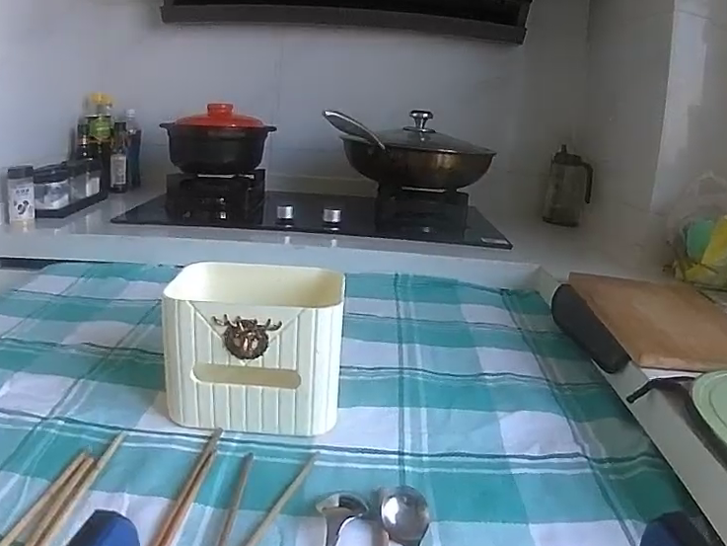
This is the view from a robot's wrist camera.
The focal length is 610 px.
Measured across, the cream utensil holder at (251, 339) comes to 15.8 cm.
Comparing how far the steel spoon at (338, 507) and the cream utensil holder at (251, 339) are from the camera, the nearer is the steel spoon.
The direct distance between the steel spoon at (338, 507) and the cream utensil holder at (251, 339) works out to 16.2 cm.
